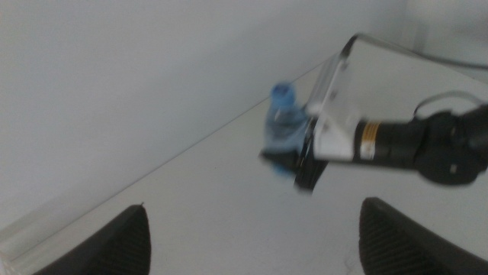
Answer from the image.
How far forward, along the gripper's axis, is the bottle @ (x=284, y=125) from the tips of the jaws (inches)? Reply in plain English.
Something like 11.5 inches.
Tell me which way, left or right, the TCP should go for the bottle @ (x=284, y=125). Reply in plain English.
Right, I think.
